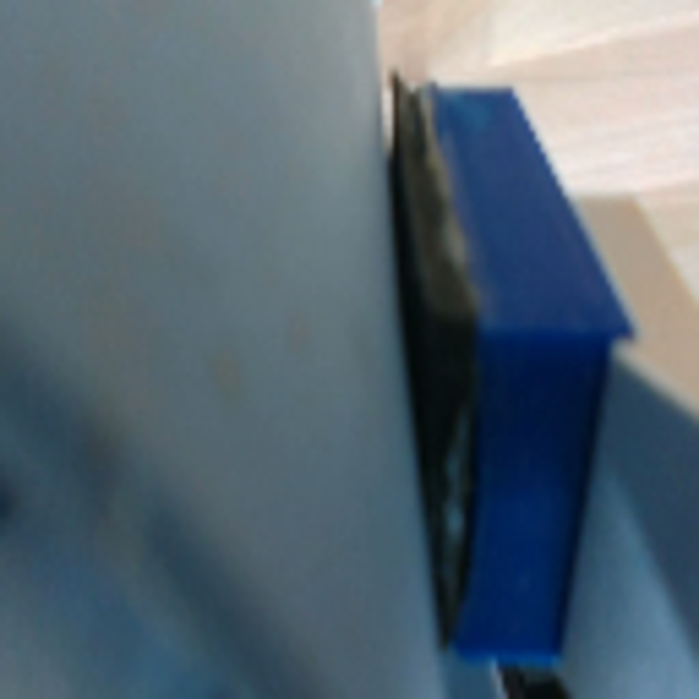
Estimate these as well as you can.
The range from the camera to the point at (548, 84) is 0.324 m.
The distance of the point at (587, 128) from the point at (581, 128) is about 0.003 m.
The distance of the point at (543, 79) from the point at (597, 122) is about 0.034 m.
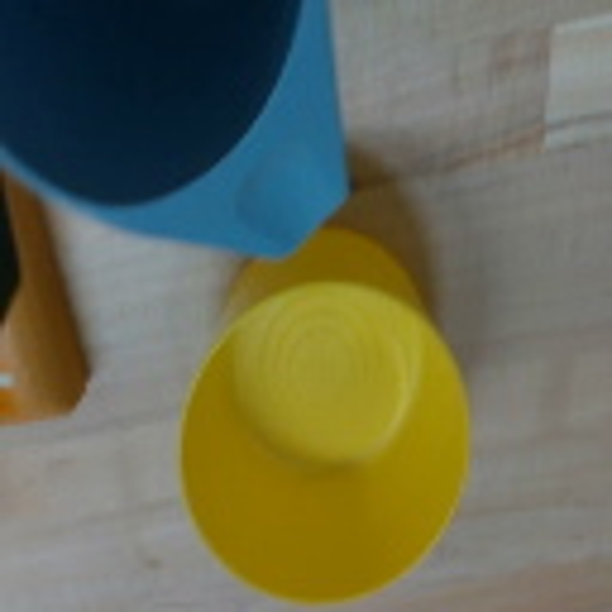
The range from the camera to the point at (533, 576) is 0.315 m.
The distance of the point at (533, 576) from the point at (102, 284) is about 0.244 m.
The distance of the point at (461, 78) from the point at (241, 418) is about 0.140 m.
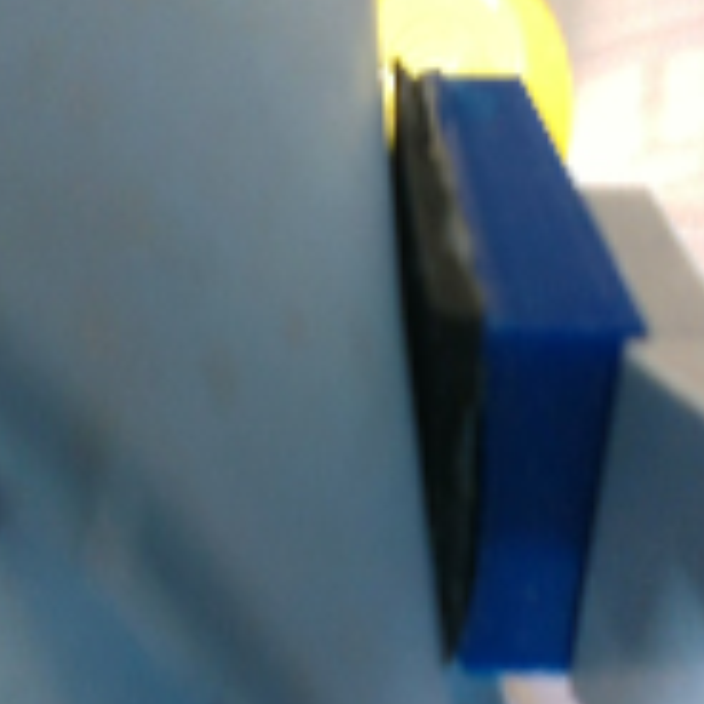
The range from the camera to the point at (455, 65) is 0.347 m.
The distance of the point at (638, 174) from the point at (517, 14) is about 0.093 m.
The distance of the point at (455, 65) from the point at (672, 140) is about 0.114 m.
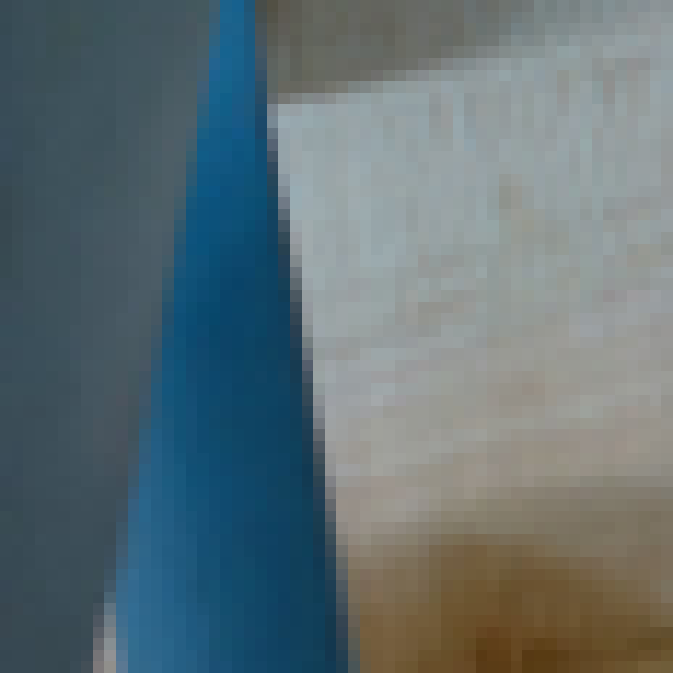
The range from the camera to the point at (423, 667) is 0.139 m.
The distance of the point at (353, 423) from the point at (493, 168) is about 0.023 m.
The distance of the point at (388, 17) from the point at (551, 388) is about 0.029 m.
